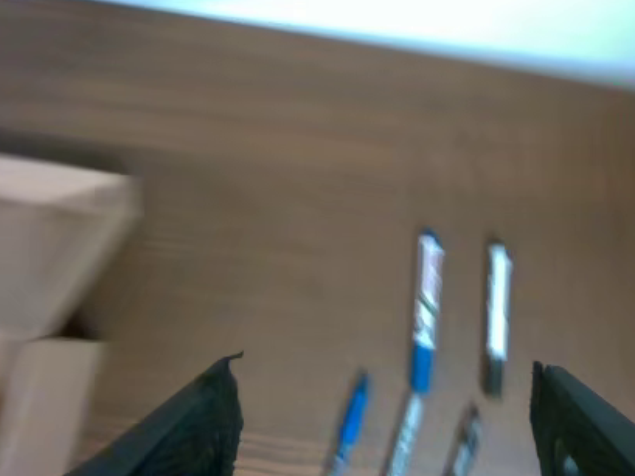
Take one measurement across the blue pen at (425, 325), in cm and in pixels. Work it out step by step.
Real size ≈ 14.4 cm
Opposite edges: (422, 393), (431, 232)
Apparent size = √((431 - 422)² + (393 - 232)²) = 161 px
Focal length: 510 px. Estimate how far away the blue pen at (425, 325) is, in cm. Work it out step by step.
Distance = focal length · real size / apparent size = 510 · 14.4 / 161 = 45.6 cm
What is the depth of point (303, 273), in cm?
45.4
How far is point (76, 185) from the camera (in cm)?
40.6
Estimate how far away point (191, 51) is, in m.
0.500
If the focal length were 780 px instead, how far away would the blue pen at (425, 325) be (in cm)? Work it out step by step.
Distance = focal length · real size / apparent size = 780 · 14.4 / 161 = 69.8 cm
